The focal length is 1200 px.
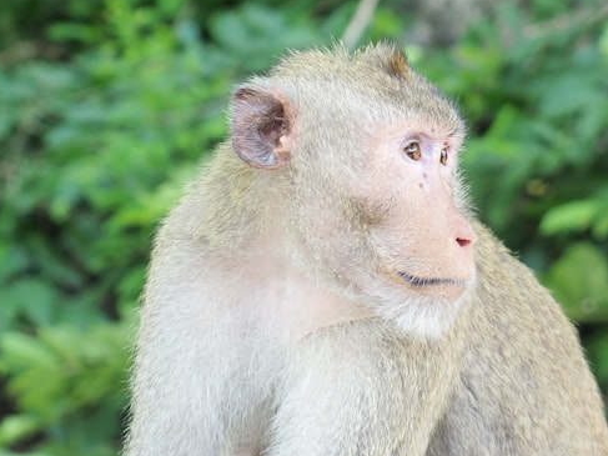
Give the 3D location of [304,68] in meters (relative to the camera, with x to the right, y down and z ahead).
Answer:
(0.00, -0.35, 2.62)

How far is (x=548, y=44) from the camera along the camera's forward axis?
4778 millimetres

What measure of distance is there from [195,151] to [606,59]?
1.62 metres

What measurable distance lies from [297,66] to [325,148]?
29cm

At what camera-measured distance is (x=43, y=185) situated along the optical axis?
514 cm

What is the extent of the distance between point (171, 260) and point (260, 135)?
1.20 ft

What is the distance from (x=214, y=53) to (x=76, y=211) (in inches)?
45.8

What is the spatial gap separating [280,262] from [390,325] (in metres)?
0.29

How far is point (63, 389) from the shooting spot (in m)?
4.28

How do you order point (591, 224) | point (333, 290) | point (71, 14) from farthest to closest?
point (71, 14) → point (591, 224) → point (333, 290)

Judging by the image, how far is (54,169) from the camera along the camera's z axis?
5.19 metres

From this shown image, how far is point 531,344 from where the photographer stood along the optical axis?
8.92 ft

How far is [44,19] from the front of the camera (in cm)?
689

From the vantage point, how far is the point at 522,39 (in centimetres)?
491

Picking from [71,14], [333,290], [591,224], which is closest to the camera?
[333,290]

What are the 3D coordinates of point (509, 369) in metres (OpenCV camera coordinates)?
(0.46, 0.32, 2.66)

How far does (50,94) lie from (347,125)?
3.37 m

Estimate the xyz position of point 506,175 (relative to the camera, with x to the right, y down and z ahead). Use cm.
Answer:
(76, -20, 446)

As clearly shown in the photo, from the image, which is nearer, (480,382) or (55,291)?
(480,382)

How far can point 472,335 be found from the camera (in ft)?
8.60

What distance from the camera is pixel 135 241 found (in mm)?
4723

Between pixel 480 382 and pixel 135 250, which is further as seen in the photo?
pixel 135 250

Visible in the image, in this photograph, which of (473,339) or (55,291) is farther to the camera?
(55,291)
